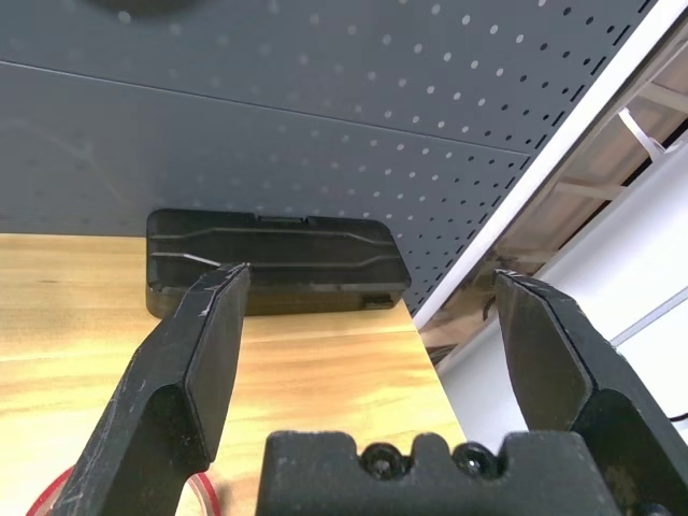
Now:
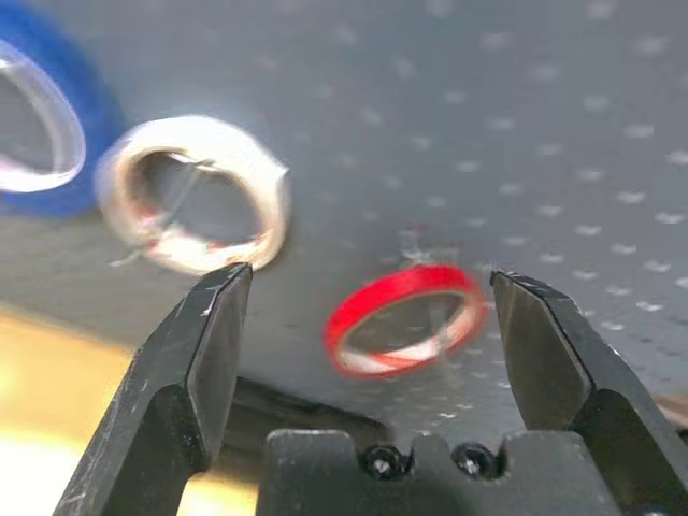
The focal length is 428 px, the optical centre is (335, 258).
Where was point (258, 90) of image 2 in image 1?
out of view
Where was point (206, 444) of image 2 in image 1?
on the gripper
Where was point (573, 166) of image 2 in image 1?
out of view
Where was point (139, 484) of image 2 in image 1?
on the gripper
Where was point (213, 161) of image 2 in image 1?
out of view
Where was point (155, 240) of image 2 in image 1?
out of view
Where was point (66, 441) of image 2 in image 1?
[39, 335]
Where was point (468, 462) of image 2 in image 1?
on the gripper
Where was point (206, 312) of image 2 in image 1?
on the gripper
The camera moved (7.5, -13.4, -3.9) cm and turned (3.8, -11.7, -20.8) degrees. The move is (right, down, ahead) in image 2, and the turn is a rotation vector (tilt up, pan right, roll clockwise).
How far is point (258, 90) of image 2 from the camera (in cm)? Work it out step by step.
Same point in image 1: out of view, so can't triangulate
Depth by eye ≈ 18.9 cm
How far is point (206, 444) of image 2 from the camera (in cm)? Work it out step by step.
Same point in image 1: it moves with the camera, so can't triangulate
Depth by eye ≈ 8.5 cm
